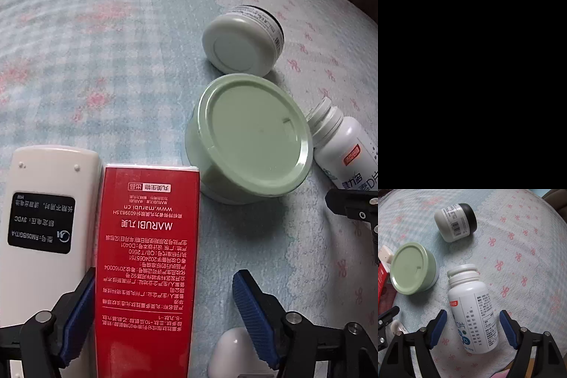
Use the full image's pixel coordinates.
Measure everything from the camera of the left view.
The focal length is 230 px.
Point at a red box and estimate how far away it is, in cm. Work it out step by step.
Pixel: (147, 276)
Endpoints: (95, 275), (195, 282)
Size in pixels = √((195 - 95)² + (282 - 275)²) = 100 px
Real size ≈ 4.1 cm
Depth = focal length · real size / size in pixels = 230 · 4.1 / 100 = 9.4 cm
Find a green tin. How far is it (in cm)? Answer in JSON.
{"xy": [248, 146], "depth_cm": 10.1}
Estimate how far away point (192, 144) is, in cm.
10.8
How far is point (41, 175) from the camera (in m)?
0.11
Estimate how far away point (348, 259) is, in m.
0.14
